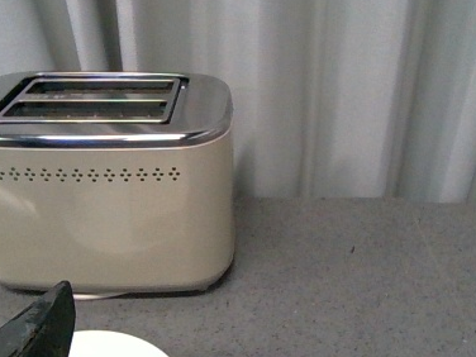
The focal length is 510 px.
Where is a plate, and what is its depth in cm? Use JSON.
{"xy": [98, 352], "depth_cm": 43.1}
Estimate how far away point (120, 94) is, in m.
0.48
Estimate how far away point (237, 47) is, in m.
0.59
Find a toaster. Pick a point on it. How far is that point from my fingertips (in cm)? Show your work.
Where the fingertips would meet: pixel (269, 295), depth ≈ 10.0 cm
Toaster: pixel (95, 175), depth ≈ 41.7 cm
Ahead = object depth − fingertip depth = 41.7 − 10.0 = 31.7 cm
Right of the fingertips ≈ -11.9 cm
Down from the fingertips ≈ -2.8 cm
Straight-line distance = √(ahead² + right² + down²) = √(31.7² + (-11.9)² + (-2.8)²) = 34.0 cm
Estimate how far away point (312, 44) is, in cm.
60.4
